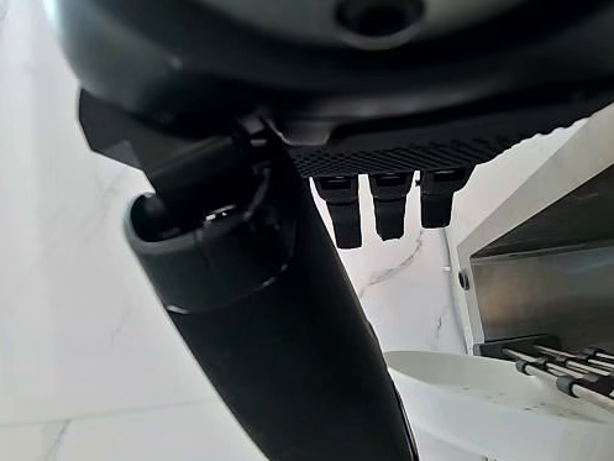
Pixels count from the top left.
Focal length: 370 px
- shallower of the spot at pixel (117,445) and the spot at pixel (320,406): the spot at pixel (320,406)
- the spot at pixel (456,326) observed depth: 51.1 centimetres
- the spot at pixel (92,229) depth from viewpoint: 64.7 centimetres
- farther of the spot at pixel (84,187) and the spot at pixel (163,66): the spot at pixel (84,187)
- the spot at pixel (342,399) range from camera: 6.5 centimetres
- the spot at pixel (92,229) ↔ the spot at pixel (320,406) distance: 68.2 centimetres
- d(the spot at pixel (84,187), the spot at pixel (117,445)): 42.1 centimetres
